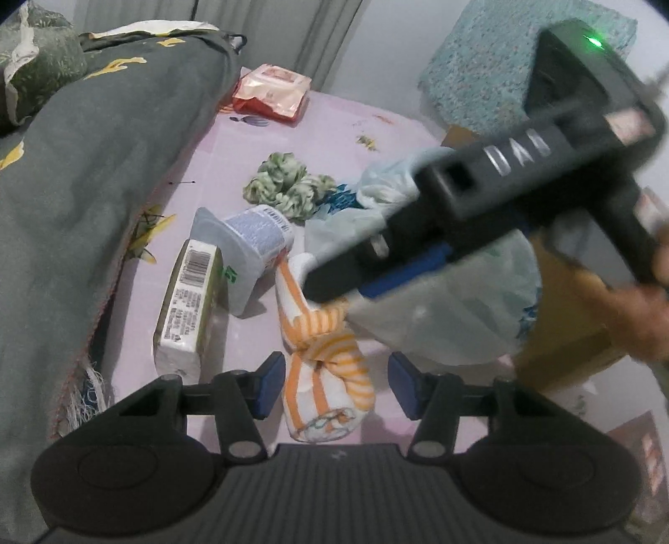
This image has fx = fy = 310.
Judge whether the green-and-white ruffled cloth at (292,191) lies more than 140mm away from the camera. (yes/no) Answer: Yes.
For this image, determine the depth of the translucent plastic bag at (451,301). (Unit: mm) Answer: Approx. 229mm.
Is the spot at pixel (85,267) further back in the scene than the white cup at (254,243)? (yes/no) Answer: No.
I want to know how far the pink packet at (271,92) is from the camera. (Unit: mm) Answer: Approx. 418mm.
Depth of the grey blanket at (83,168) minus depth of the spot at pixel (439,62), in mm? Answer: Approx. -1453mm.
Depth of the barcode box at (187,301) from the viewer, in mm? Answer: Approx. 150mm.
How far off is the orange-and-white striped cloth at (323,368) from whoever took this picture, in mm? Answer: Approx. 170mm.
